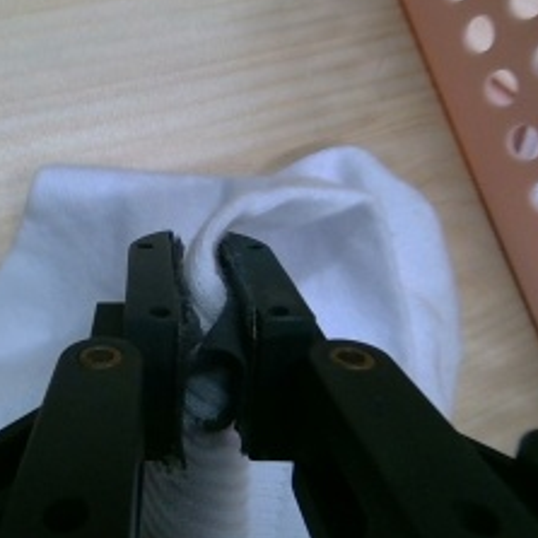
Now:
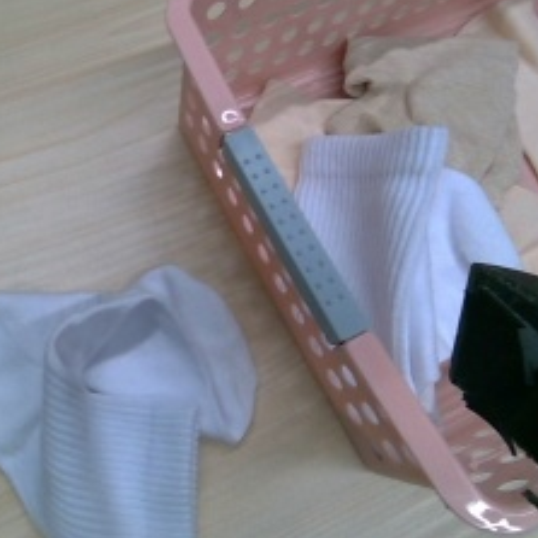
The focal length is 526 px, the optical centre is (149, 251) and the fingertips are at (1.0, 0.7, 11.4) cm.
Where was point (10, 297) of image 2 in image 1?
[68, 176]
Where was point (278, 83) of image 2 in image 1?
out of view
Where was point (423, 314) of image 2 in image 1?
out of view
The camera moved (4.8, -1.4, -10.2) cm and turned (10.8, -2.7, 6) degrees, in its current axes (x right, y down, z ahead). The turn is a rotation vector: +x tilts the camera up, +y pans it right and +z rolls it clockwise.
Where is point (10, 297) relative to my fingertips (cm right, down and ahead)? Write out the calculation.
Same point in image 1: (68, 176)
Lens distortion: small
Without the rotation = (68, 176) rotated by (-10.8, 2.7, -6) degrees = (92, 283)
Shift in x = 92 − 10 = 82 px
Pixels from centre = 92 − 149 = -57 px
Depth = (focal length × move right − pixels from centre × move ahead) ÷ shift = (526 × 4.8 − (-57) × (-10.2)) ÷ 82 = (2524.8 − 581.4) ÷ 82 = 1943.4 ÷ 82 = 23.7 cm
Right of the camera = (x − centre x) × depth ÷ focal length = (10 − 149) × 23.7 ÷ 526 = -6.3 cm
Down from the camera = (y − centre y) × depth ÷ focal length = (297 − 251) × 23.7 ÷ 526 = 2.1 cm
Offset = (right, down, depth) − fingertips = (-6.3, 2.1, 23.7) − (1.0, 0.7, 11.4) = (-7.3, 1.4, 12.3) cm
Between the fingers? no
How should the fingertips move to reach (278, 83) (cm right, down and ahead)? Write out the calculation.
Same point in image 1: out of view, so can't triangulate
Estimated depth ≈ 27.4 cm
Right of the camera = (x − centre x) × depth ÷ focal length = (278 − 149) × 27.4 ÷ 526 = 6.7 cm
Down from the camera = (y − centre y) × depth ÷ focal length = (83 − 251) × 27.4 ÷ 526 = -8.8 cm
Offset = (right, down, depth) − fingertips = (6.7, -8.8, 27.4) − (1.0, 0.7, 11.4) = (5.7, -9.5, 16.0) cm
Between the fingers? no
